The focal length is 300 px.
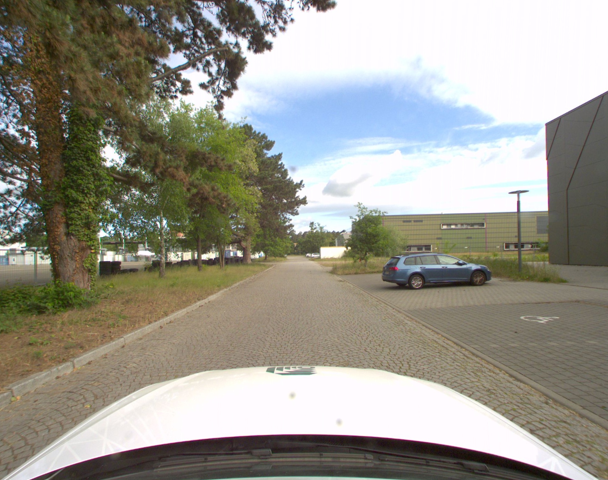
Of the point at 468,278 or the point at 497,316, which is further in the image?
the point at 468,278

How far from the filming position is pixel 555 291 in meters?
10.5

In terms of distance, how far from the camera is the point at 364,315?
7547mm

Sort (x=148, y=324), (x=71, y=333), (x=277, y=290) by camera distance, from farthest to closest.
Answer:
(x=277, y=290) → (x=148, y=324) → (x=71, y=333)

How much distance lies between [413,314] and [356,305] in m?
1.79

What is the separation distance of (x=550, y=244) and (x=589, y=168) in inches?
208

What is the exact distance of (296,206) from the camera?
40.1 metres

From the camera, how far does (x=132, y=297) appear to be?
840 centimetres

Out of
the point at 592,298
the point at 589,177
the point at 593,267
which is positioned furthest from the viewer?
the point at 589,177

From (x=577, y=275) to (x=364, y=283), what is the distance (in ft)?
32.4

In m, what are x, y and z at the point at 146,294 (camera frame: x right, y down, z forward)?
(-4.85, 1.65, 8.84)

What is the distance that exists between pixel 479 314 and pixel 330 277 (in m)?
12.7

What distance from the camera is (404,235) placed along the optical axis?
7608cm

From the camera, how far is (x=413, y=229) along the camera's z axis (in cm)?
7617

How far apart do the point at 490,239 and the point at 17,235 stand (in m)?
86.5

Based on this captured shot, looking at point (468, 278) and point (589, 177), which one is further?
point (589, 177)

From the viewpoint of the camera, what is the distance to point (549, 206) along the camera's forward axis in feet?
72.4

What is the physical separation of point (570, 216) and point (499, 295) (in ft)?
51.2

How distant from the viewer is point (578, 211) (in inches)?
792

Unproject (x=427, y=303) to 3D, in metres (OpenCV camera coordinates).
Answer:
(3.83, 1.96, 9.51)

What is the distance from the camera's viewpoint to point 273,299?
33.0ft

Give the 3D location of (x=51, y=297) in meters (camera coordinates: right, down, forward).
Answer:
(-5.59, 1.26, 6.24)

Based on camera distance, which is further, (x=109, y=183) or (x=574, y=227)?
(x=574, y=227)
